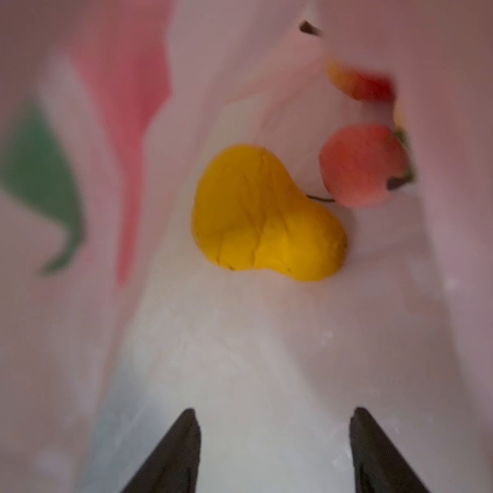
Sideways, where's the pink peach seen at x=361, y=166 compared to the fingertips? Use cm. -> 4.4 centimetres to the right
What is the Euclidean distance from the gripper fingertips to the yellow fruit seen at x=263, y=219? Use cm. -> 8.6 centimetres
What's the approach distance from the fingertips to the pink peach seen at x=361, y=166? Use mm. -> 83 millimetres
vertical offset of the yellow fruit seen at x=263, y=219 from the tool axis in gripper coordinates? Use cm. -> 3.6 centimetres up
